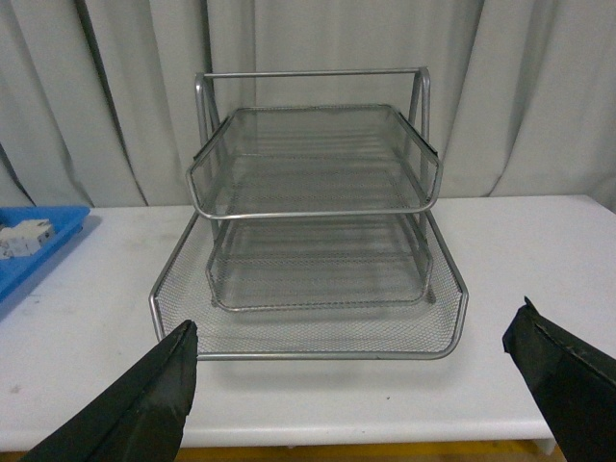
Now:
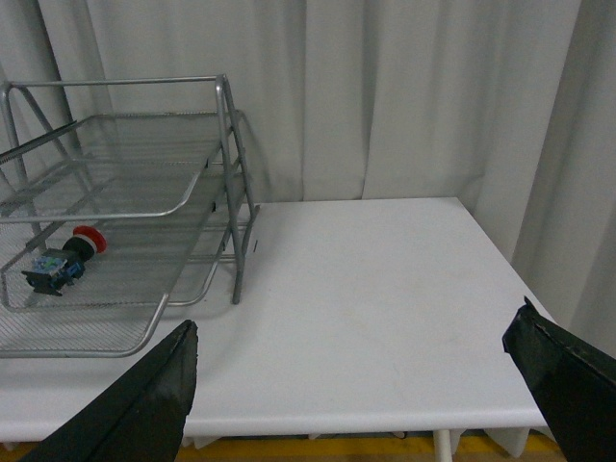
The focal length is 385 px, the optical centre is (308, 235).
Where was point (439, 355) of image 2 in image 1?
hidden
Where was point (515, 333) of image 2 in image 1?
on the gripper
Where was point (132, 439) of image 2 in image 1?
on the gripper
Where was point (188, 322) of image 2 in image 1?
on the gripper
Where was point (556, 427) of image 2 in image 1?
on the gripper
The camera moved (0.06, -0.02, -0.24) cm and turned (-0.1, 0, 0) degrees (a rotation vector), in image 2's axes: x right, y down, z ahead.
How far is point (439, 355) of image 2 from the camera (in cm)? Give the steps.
Match in image 1: hidden, so can't triangulate
Depth by eye ≈ 42.4 cm
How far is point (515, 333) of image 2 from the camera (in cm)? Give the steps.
Match in image 1: it moves with the camera, so can't triangulate
Depth by eye ≈ 9.9 cm
